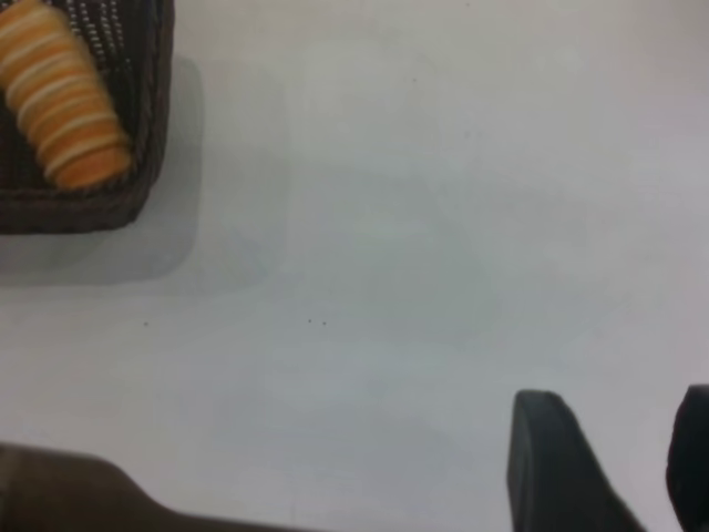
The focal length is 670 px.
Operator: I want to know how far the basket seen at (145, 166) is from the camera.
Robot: 15.0 inches.
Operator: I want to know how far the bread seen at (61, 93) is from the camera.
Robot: 16.5 inches.
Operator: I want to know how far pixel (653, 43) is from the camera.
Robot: 22.3 inches.
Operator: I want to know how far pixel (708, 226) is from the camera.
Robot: 19.4 inches.
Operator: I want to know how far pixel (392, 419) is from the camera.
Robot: 16.5 inches.
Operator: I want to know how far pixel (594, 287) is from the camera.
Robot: 18.3 inches.
